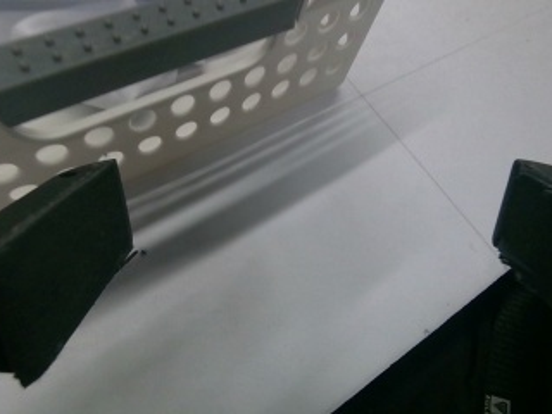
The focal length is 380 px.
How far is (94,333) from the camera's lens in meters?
0.13

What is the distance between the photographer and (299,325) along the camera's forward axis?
0.467 feet

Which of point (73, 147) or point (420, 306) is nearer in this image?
point (73, 147)

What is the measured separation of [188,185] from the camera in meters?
0.16

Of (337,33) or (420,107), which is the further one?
(420,107)

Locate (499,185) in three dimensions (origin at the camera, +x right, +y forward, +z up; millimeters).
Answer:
(110, 180, 11)

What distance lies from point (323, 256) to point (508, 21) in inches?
8.00

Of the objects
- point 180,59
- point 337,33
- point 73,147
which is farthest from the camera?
point 337,33

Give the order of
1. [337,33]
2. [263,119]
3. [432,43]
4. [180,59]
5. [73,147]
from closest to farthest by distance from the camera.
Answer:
1. [180,59]
2. [73,147]
3. [337,33]
4. [263,119]
5. [432,43]

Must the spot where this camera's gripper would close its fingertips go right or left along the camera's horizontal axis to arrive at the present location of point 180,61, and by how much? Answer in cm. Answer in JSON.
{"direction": "left", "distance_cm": 3.1}

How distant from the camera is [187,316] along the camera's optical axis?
0.456ft

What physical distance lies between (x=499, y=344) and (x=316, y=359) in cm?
7.5

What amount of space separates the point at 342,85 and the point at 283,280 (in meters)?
0.11

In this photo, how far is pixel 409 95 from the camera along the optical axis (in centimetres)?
19.8

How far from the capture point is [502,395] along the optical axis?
5.48 inches

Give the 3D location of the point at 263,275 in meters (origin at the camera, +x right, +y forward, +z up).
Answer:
(-0.005, 0.149, -0.027)

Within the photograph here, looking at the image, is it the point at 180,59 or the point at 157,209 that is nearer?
the point at 180,59

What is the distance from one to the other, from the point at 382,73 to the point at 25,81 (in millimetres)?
173

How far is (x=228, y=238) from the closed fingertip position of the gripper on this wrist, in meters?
0.06

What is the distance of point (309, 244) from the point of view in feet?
0.51

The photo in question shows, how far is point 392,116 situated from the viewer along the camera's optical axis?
0.19m

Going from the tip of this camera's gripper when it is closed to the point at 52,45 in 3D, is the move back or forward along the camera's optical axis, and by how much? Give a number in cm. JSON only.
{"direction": "back", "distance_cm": 3.0}

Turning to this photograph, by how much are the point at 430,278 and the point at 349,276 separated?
0.04 m

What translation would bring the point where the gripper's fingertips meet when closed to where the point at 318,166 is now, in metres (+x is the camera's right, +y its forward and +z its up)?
(0.012, 0.065, 0.014)

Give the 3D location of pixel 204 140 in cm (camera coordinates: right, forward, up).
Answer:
(-3.0, 15.9, 2.8)

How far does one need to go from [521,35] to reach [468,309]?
0.18 meters

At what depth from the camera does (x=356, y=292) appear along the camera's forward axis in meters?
0.15
